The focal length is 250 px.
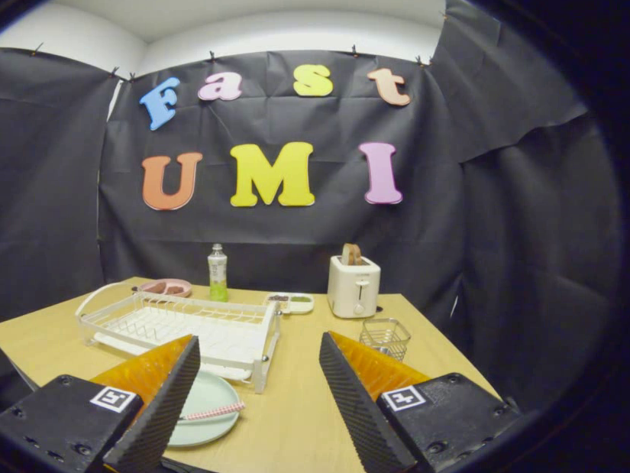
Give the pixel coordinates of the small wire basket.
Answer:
(385, 337)

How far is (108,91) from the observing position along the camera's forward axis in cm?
73.1

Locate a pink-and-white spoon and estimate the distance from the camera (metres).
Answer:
(213,412), 0.200 metres

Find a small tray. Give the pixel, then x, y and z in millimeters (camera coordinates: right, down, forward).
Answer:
(290, 302), at (-73, 242, 766)

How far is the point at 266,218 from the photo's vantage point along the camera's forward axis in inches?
38.32

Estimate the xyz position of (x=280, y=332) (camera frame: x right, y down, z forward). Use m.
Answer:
(-0.074, 0.265, 0.552)

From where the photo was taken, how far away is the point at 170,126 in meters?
0.925

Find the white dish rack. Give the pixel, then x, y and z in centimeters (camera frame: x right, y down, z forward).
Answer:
(182,328), at (-30.0, 25.1, 47.9)

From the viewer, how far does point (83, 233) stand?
0.762 meters

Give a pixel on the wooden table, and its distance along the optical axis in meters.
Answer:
(301,419), 0.225 meters

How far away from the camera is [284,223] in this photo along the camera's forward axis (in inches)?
38.50

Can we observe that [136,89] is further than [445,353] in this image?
Yes

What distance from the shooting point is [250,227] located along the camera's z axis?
96.9cm

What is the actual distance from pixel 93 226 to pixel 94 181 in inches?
10.48

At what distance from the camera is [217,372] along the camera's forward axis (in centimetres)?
32.3

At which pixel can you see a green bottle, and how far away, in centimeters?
(218, 273), 72.4 centimeters

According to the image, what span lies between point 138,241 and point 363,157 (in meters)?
1.096

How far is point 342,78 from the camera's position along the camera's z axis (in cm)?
96.3

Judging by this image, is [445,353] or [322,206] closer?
[445,353]

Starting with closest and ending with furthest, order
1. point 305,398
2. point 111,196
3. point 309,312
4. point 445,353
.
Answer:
point 305,398, point 445,353, point 309,312, point 111,196

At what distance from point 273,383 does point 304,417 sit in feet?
0.329

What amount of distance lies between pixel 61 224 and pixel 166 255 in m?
0.553

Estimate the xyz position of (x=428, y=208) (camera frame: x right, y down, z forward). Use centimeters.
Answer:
(50.2, -13.9, 98.2)
